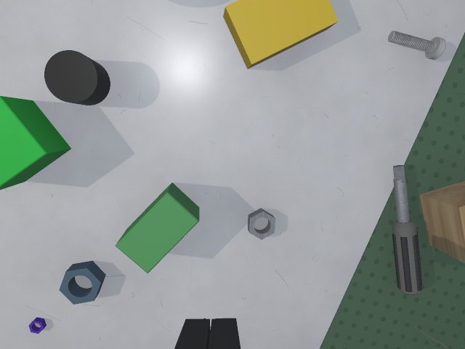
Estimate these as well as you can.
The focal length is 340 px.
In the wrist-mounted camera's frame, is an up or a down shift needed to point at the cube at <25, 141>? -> Up.
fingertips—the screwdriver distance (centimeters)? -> 20.1cm.
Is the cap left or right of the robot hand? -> Left.
